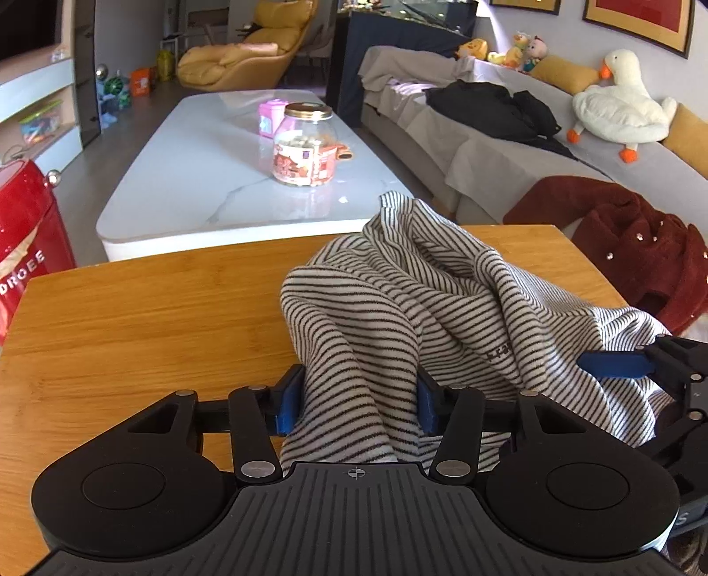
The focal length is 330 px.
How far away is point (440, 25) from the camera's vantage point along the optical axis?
1.843m

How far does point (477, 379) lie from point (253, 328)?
135 millimetres

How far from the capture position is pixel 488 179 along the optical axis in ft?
3.331

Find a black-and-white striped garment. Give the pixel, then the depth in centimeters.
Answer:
(425,306), 17.4 centimeters

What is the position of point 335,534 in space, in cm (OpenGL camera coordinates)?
(-0.3, -4.0, -4.4)

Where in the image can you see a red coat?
(629, 248)

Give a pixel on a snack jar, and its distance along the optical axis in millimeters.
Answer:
(305, 146), 538 millimeters

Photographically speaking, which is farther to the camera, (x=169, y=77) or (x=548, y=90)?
(x=169, y=77)

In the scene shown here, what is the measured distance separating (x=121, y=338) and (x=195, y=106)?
1.199m

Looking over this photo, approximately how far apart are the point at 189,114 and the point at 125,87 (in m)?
2.688

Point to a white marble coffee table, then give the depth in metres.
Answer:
(213, 173), 0.596 metres

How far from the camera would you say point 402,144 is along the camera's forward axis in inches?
63.02

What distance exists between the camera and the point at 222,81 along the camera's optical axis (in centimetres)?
154.2

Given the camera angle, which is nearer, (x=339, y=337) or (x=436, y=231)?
(x=339, y=337)

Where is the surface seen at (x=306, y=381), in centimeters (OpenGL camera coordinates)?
(-1.9, -3.5, -12.8)

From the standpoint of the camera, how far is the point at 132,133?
1934mm

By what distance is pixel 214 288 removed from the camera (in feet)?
0.715

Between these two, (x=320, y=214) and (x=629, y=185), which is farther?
(x=629, y=185)

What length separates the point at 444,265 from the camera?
7.91 inches

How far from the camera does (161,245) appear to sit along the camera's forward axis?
444mm

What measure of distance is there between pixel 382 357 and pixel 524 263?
0.233 meters

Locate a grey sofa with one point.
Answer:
(509, 146)

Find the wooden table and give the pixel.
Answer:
(146,319)
